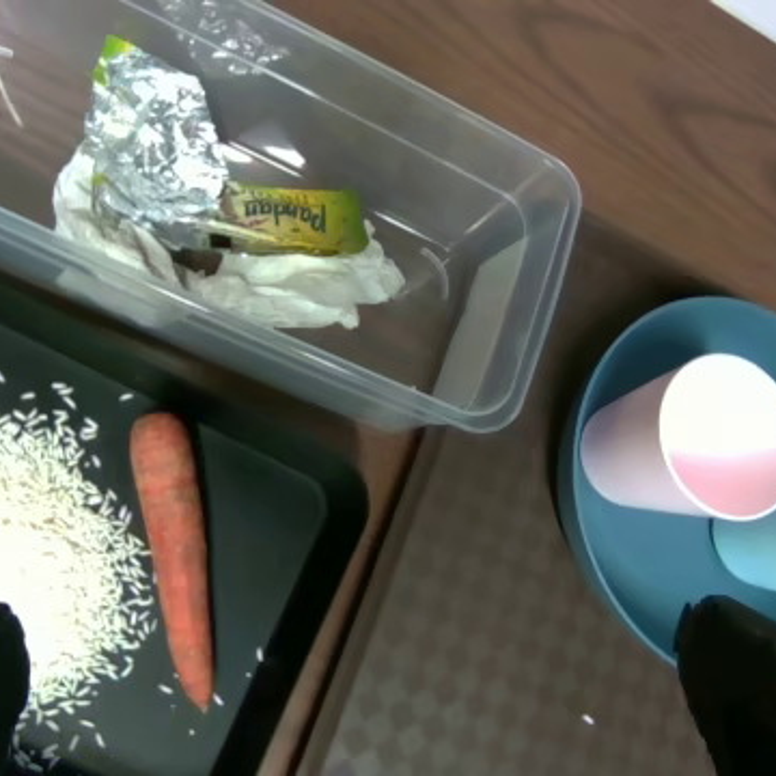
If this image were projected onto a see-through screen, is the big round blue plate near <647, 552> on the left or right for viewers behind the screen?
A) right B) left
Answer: B)
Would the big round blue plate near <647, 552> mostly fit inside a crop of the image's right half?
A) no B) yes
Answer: B)
